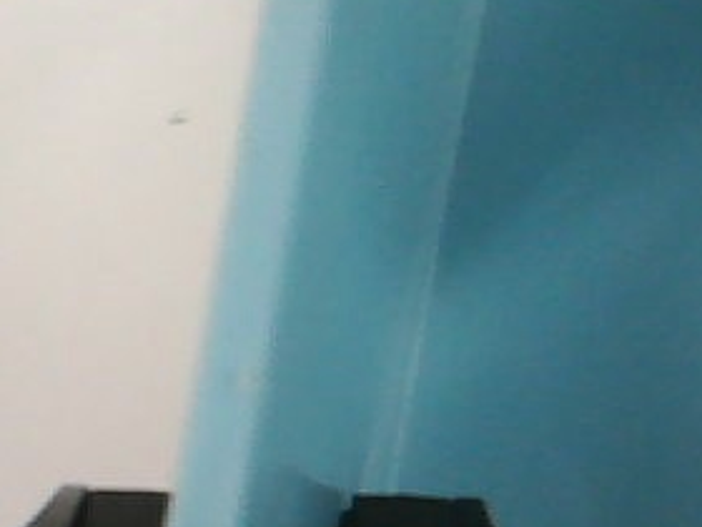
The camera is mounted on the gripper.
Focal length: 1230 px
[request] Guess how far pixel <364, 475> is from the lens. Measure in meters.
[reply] approximately 0.171 m
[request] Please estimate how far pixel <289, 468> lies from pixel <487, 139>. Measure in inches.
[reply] approximately 4.2 in
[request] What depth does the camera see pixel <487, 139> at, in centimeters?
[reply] approximately 19.7 cm
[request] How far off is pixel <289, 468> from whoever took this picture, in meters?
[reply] approximately 0.101 m
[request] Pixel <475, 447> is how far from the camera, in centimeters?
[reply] approximately 18.5 cm
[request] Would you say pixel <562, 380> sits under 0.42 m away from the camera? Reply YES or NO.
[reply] YES
